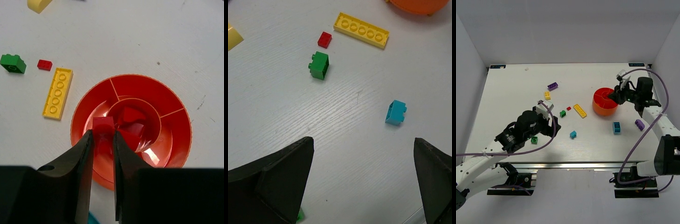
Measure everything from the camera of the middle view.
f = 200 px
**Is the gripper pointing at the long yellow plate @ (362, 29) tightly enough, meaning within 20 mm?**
No

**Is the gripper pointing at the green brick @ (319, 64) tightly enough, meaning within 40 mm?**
No

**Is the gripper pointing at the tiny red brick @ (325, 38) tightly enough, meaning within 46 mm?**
No

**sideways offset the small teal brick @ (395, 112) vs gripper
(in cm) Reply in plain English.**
The left/right displacement of the small teal brick @ (395, 112) relative to the tool tip is 4.4 cm to the right.

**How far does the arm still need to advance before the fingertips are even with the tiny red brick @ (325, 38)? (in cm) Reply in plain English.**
The tiny red brick @ (325, 38) lies ahead of the gripper tips, along the gripper axis, by 24.0 cm.

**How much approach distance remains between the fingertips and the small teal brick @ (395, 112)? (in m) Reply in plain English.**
Only counting the approach direction, the small teal brick @ (395, 112) is forward of the fingertip plane by 0.121 m.

